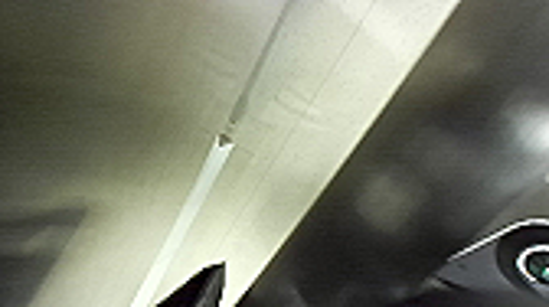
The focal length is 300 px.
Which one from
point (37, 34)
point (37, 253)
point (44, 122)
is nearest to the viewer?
point (37, 34)

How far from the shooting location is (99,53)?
16.0 centimetres

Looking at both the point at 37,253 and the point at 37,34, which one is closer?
the point at 37,34

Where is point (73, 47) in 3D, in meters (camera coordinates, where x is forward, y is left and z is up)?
(0.150, 0.102, 0.054)

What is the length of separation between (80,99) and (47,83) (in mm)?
18

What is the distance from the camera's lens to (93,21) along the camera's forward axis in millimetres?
149

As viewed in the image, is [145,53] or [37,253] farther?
[37,253]

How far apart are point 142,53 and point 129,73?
0.57 inches

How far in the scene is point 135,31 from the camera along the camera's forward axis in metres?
0.16

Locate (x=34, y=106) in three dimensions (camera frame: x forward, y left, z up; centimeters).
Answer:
(15.4, 12.5, 2.5)

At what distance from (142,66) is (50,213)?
0.384ft

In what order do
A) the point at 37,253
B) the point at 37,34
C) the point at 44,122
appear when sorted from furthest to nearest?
the point at 37,253 > the point at 44,122 > the point at 37,34

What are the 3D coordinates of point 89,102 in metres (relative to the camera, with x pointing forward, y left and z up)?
(0.173, 0.108, 0.030)

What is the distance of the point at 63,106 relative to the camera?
16.4cm

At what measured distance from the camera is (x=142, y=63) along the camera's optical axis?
0.18m

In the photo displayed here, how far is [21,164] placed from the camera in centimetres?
16.7

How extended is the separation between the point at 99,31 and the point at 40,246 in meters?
0.16

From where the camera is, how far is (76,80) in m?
0.16

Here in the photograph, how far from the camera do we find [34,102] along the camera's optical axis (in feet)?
0.50

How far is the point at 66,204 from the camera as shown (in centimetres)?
20.0

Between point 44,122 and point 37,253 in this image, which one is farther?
point 37,253

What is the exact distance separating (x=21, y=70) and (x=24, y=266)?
0.14 m

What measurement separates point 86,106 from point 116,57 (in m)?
0.03
